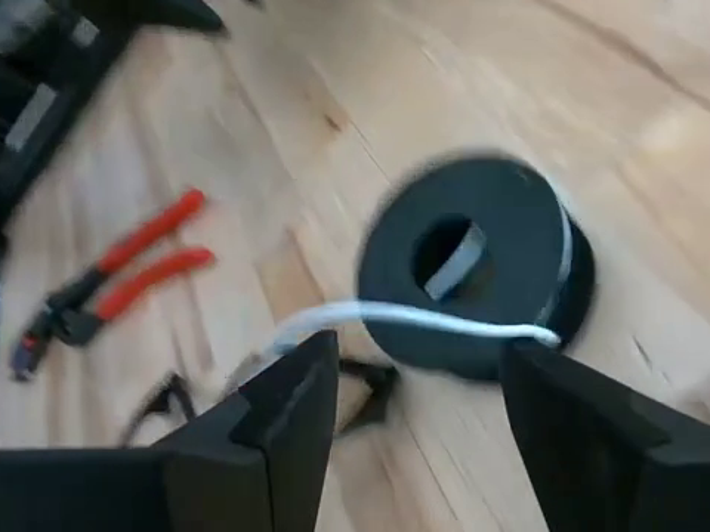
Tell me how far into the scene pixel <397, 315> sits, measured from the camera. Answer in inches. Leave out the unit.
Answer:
5.7
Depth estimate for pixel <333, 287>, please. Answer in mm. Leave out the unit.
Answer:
214
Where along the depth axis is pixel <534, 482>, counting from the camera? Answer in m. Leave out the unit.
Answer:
0.086
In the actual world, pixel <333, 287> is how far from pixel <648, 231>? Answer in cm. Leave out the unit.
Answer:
12.5
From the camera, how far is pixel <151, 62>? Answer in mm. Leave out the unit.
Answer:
440
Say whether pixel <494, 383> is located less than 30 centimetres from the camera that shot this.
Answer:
yes
